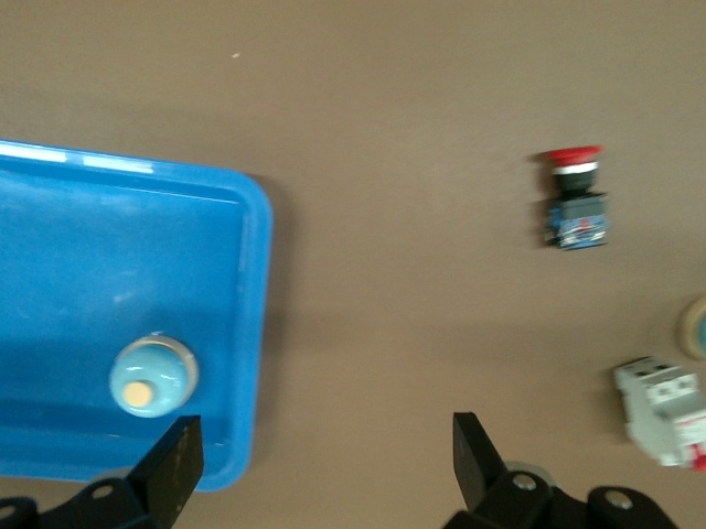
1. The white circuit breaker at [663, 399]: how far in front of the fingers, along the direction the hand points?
about 165 millimeters
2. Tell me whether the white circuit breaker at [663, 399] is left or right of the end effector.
right
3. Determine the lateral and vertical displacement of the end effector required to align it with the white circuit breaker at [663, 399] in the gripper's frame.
right: 259 millimeters, down: 67 millimeters
